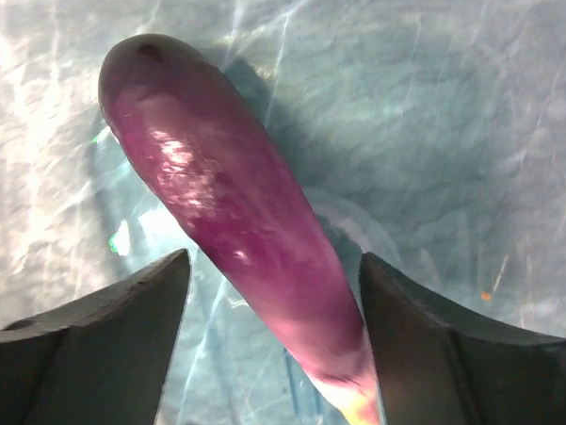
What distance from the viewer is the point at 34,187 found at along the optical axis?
18.3 cm

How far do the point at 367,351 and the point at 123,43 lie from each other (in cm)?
13.6

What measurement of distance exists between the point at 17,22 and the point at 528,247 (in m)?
0.23

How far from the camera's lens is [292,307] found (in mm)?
122

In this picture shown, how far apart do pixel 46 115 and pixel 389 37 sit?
6.01 inches

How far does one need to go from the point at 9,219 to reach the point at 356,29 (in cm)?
19.3

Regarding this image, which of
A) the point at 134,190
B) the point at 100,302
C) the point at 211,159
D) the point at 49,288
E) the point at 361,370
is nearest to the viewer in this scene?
the point at 100,302

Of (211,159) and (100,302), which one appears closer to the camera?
(100,302)

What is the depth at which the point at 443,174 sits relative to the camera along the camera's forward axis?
146mm

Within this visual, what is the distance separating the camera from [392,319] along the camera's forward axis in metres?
0.10

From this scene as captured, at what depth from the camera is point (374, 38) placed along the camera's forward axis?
135 millimetres

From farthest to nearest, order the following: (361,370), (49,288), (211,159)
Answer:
1. (49,288)
2. (361,370)
3. (211,159)

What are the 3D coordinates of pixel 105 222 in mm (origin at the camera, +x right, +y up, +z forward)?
(-88, -5, 183)

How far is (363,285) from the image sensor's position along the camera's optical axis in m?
0.14

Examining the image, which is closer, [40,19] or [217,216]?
[217,216]

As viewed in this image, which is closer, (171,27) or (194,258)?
(171,27)

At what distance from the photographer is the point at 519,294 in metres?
0.16

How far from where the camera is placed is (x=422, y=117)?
141mm

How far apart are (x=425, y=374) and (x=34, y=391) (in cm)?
7.3

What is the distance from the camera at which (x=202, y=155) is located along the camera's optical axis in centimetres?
11.2

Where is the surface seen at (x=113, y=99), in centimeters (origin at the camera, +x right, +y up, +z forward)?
(-5.3, 3.5, 11.5)

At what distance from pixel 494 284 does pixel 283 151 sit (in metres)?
0.11

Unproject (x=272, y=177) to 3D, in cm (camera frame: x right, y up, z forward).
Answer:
(-0.3, 1.1, 11.8)
